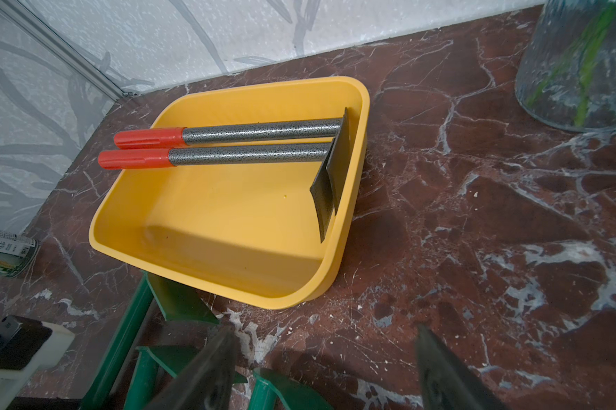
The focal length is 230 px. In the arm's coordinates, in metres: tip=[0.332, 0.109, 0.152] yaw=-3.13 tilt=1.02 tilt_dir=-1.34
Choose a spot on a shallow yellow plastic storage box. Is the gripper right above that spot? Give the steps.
Shallow yellow plastic storage box: pixel (214, 226)
Spot straight below the gripper: (377, 343)
Gap right in the image ≈ -0.215 m
Gap up in the image ≈ 0.134 m
Image right, in the arm's axes = (cos(yaw), sin(yaw)) = (cos(-3.13), sin(-3.13)) = (-1.000, -0.012)
Image up, in the arm's axes = (-sin(yaw), cos(yaw)) = (0.012, -1.000)
Move = gap right × image right + gap up × image up = -0.215 × (-1.000, -0.012) + 0.134 × (0.012, -1.000) = (0.217, -0.131) m
Target = tip + move = (0.332, 0.109) + (0.217, -0.131) = (0.549, -0.022) m
Distance to move = √(0.217² + (-0.131)²) = 0.253 m
Lined up (within 0.02 m)? 0.253 ≥ 0.02, so no
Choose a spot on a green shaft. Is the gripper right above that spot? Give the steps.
Green shaft: pixel (121, 339)
Spot straight below the gripper: (377, 343)
Gap right in the image ≈ -0.298 m
Gap up in the image ≈ 0.000 m
Image right, in the arm's axes = (cos(yaw), sin(yaw)) = (cos(-3.13), sin(-3.13)) = (-1.000, -0.012)
Image up, in the arm's axes = (-sin(yaw), cos(yaw)) = (0.012, -1.000)
Move = gap right × image right + gap up × image up = -0.298 × (-1.000, -0.012) + 0.000 × (0.012, -1.000) = (0.298, 0.004) m
Target = tip + move = (0.332, 0.109) + (0.298, 0.004) = (0.630, 0.113) m
Distance to move = √(0.298² + 0.004²) = 0.298 m
Lined up (within 0.02 m)? 0.298 ≥ 0.02, so no
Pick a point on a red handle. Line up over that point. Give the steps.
Red handle: pixel (158, 137)
Spot straight below the gripper: (377, 343)
Gap right in the image ≈ -0.268 m
Gap up in the image ≈ 0.233 m
Image right, in the arm's axes = (cos(yaw), sin(yaw)) = (cos(-3.13), sin(-3.13)) = (-1.000, -0.012)
Image up, in the arm's axes = (-sin(yaw), cos(yaw)) = (0.012, -1.000)
Move = gap right × image right + gap up × image up = -0.268 × (-1.000, -0.012) + 0.233 × (0.012, -1.000) = (0.271, -0.230) m
Target = tip + move = (0.332, 0.109) + (0.271, -0.230) = (0.603, -0.121) m
Distance to move = √(0.271² + (-0.230)²) = 0.355 m
Lined up to begin with (within 0.02 m)? 0.355 ≥ 0.02, so no
